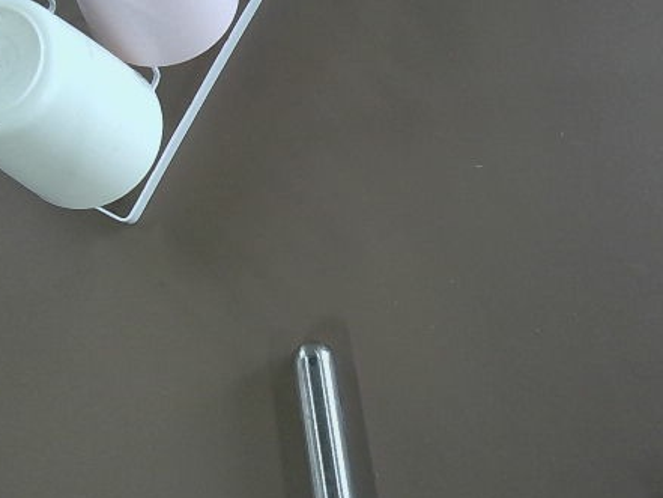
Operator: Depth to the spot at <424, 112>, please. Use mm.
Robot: 407 mm
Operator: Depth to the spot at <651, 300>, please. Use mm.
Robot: 398 mm
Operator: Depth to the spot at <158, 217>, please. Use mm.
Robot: 405 mm
